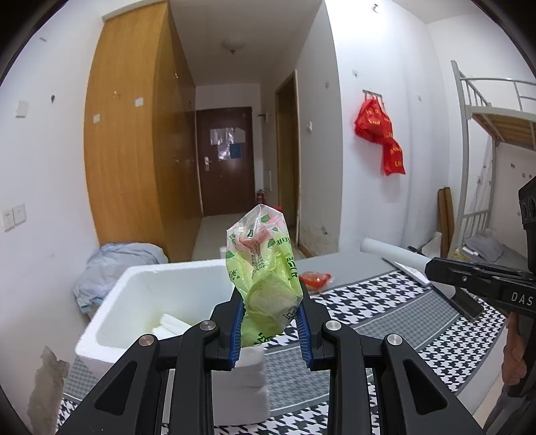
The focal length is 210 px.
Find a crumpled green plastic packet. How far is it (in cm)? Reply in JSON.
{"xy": [265, 268], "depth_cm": 10.5}
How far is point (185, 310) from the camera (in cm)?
27.6
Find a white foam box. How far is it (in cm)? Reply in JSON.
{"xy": [134, 294], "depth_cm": 22.8}
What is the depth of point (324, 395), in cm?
21.4
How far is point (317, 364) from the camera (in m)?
0.066
